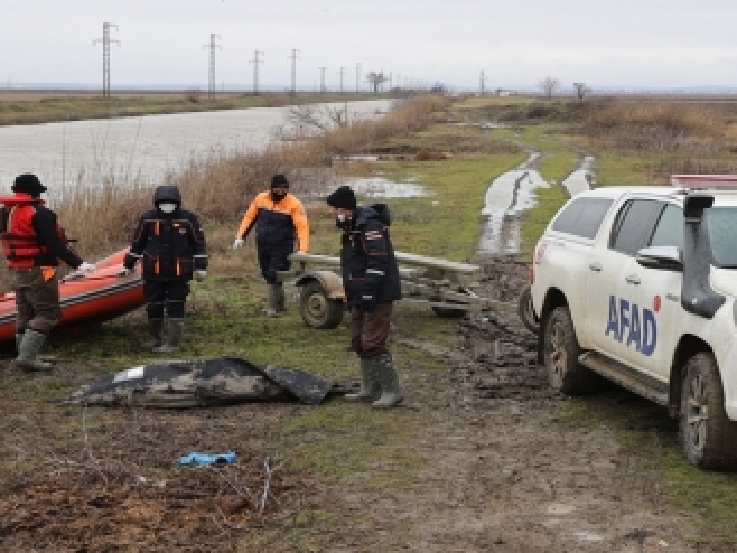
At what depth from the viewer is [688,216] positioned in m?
8.37

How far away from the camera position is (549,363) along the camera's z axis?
10420 mm

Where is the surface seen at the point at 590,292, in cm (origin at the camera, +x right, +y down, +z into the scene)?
(165, 12, 961)

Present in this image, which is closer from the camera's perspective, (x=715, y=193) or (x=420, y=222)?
(x=715, y=193)

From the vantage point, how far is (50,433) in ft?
30.6

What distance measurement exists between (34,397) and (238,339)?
260 centimetres

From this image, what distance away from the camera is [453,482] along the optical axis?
7720 millimetres

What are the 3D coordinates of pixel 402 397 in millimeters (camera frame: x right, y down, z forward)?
(259, 927, 9966)

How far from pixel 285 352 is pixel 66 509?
4.91 m

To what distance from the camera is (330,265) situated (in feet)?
44.2

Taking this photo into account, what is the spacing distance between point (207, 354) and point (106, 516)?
4.93 metres

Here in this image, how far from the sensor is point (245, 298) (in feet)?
50.0

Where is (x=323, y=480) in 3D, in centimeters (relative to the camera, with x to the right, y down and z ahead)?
(-27, 122, 783)

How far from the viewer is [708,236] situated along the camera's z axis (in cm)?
830

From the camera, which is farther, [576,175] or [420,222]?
[576,175]

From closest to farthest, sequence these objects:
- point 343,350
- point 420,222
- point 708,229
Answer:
point 708,229 → point 343,350 → point 420,222

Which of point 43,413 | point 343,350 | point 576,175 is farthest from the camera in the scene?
point 576,175

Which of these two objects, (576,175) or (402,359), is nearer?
(402,359)

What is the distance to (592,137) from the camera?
5796cm

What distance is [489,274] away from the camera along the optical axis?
671 inches

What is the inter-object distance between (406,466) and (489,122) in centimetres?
7057

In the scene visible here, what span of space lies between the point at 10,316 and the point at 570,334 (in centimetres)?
540

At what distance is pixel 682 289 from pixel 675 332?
272 mm
